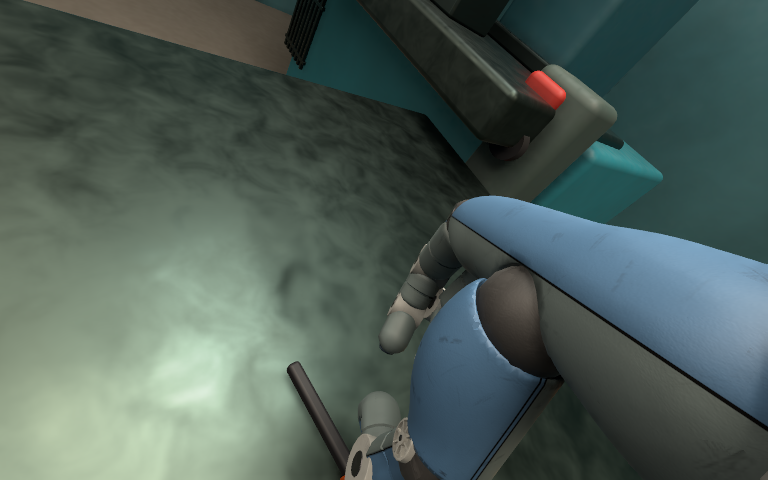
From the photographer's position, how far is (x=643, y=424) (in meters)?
0.069

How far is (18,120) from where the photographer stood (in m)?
0.366

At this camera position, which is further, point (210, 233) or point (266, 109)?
point (266, 109)

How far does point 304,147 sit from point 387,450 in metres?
0.535

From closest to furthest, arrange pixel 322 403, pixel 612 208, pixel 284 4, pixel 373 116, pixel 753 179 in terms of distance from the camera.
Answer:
pixel 322 403, pixel 373 116, pixel 612 208, pixel 753 179, pixel 284 4

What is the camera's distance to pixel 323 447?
30.8 cm

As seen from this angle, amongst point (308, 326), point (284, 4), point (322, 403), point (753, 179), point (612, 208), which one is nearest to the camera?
point (322, 403)

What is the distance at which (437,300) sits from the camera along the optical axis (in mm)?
254

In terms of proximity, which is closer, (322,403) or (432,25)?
(322,403)

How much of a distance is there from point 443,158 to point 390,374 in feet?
2.084

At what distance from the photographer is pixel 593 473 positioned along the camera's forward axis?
447 millimetres

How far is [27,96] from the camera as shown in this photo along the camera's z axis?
0.390 m

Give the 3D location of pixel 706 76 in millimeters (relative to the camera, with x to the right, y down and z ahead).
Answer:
(2294, -1163, 2409)

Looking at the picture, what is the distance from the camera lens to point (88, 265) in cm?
30.9

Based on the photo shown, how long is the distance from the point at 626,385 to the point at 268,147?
566 millimetres

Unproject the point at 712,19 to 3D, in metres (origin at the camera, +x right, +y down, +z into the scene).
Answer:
(2.301, -1.545, 2.373)

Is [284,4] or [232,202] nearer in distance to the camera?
[232,202]

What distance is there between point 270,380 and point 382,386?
4.84 inches

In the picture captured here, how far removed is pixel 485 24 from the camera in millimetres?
1019

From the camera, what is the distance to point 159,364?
287 mm

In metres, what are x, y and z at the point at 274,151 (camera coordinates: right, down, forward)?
(-0.179, -0.144, 0.552)

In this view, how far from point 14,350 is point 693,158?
3448 mm

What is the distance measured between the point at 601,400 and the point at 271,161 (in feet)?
1.747
